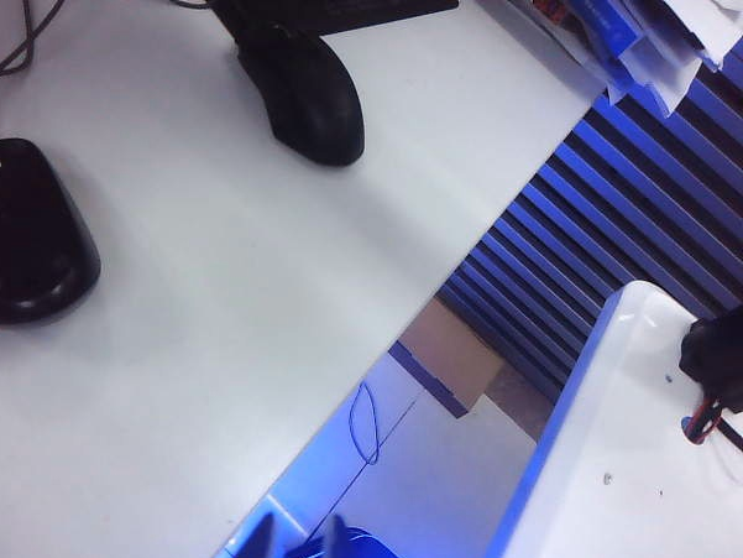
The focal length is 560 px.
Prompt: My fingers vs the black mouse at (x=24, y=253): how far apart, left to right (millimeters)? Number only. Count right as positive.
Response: -130

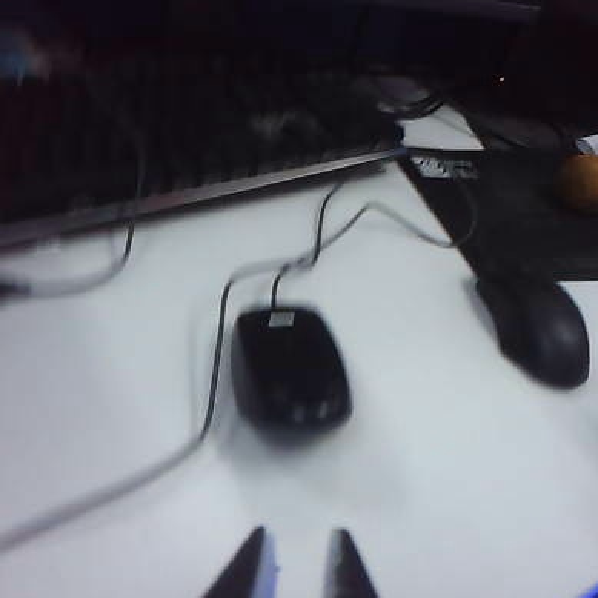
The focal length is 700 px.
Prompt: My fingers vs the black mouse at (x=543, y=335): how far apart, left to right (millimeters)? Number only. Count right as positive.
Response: 123

